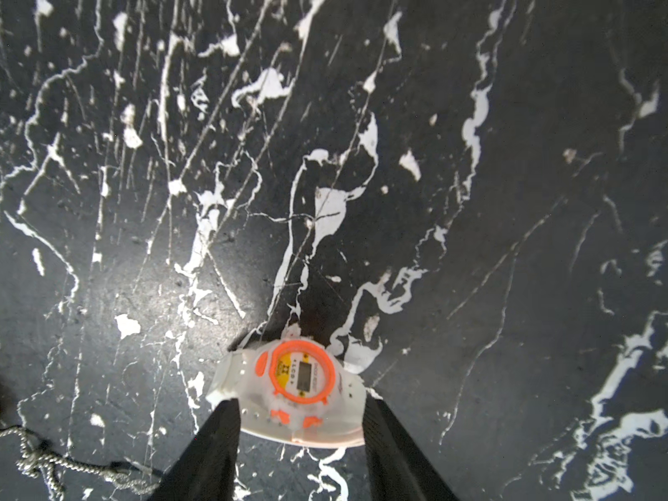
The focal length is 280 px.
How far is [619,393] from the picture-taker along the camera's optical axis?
0.466 feet

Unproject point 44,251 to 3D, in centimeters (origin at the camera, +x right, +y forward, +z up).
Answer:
(-12.2, 10.5, 0.0)

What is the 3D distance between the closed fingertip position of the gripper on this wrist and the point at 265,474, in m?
0.071

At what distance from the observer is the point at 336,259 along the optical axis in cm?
11.8

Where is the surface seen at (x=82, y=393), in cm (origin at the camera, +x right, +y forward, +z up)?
(-11.8, 11.9, -6.3)

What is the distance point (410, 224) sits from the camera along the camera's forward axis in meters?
0.118

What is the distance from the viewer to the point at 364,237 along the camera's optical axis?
0.385 ft

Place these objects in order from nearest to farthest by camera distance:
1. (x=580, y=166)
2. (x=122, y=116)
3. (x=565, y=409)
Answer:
(x=122, y=116) < (x=580, y=166) < (x=565, y=409)

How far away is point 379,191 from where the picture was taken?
0.375 ft

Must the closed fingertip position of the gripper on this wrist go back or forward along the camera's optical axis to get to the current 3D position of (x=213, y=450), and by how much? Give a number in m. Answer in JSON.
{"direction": "back", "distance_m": 0.030}

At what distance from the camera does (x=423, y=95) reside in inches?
4.30

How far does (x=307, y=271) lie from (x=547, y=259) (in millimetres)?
100

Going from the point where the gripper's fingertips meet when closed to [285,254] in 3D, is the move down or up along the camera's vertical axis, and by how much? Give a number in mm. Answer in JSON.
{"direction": "up", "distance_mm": 50}

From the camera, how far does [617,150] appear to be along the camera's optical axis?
0.395 feet

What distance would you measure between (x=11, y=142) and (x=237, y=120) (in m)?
0.089

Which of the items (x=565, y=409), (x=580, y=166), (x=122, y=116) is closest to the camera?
(x=122, y=116)

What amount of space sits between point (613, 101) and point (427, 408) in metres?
0.136

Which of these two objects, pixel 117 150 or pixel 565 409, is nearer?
pixel 117 150

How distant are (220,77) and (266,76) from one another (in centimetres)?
1.7

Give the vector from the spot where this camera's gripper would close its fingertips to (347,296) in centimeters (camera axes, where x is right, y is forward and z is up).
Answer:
(1.5, 2.7, 3.3)

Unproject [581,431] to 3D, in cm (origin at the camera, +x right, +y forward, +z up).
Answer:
(11.5, 14.5, -7.9)

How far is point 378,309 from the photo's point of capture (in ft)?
0.406

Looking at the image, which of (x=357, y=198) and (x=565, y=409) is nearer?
(x=357, y=198)

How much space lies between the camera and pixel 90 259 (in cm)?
10.8

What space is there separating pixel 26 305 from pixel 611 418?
0.883 feet

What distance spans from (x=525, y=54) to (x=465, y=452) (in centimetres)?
16.0

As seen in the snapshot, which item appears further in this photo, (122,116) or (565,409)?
(565,409)
